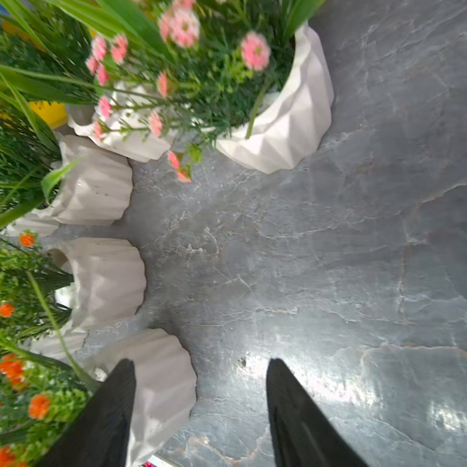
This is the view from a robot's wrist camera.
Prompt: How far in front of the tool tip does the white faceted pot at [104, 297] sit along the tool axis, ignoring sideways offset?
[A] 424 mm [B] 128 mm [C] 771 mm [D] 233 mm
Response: [B] 128 mm

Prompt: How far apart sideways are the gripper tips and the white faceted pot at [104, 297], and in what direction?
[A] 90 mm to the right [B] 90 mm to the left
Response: [B] 90 mm to the left

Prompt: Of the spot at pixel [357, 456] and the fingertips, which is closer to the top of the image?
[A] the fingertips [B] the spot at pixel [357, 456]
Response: [A] the fingertips

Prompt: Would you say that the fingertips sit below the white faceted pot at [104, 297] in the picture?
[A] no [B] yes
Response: [B] yes

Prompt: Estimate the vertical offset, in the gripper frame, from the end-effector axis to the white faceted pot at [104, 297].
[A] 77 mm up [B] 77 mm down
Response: [B] 77 mm down

